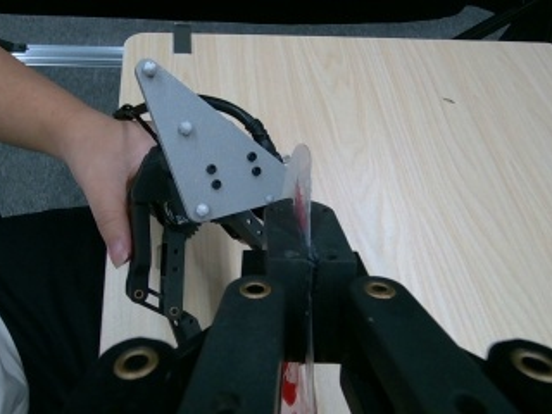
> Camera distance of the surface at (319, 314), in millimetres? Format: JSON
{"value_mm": 82}
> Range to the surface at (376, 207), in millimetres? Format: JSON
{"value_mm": 369}
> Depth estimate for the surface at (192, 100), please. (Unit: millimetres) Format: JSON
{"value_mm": 157}
